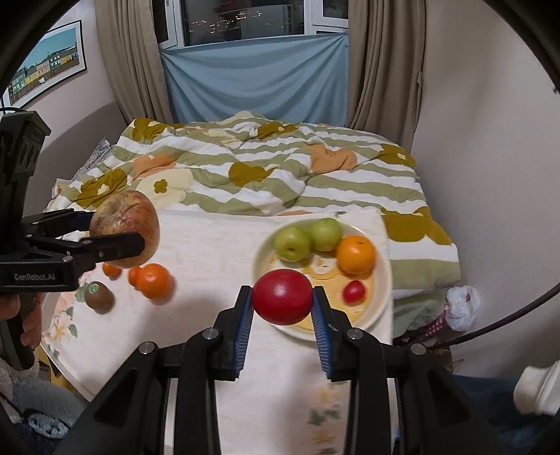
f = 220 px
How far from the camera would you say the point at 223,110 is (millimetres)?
1342 millimetres.
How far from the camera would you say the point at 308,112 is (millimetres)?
1300 millimetres.
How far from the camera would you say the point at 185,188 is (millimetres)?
768 millimetres.
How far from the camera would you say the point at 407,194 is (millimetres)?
690 millimetres.
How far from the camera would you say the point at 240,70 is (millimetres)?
1102 millimetres.
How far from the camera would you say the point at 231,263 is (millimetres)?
337 millimetres.
